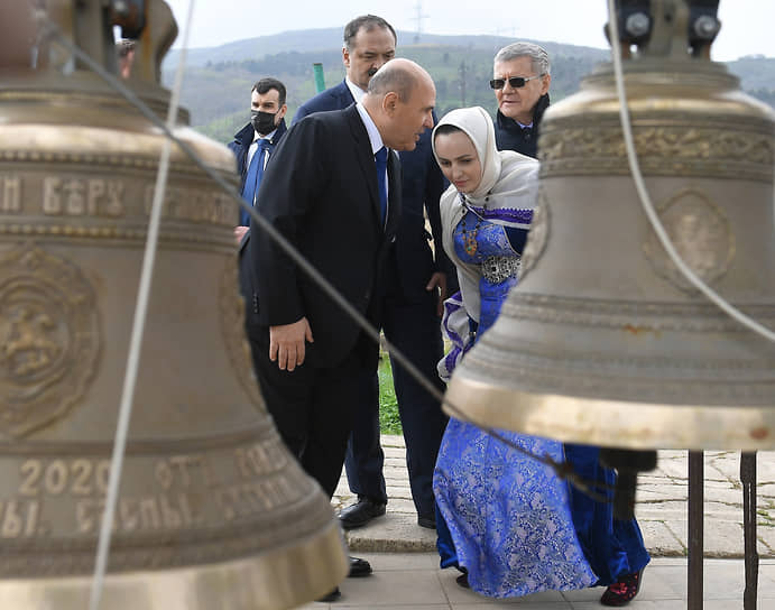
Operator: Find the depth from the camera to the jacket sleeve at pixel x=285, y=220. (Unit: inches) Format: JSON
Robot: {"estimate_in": 190.1}
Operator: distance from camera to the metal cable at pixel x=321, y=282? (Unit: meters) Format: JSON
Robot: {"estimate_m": 2.956}
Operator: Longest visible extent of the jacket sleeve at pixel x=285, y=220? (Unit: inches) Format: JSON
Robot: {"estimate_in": 23.1}
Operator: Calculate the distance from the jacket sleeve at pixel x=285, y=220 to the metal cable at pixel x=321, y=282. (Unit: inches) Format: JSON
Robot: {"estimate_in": 74.4}
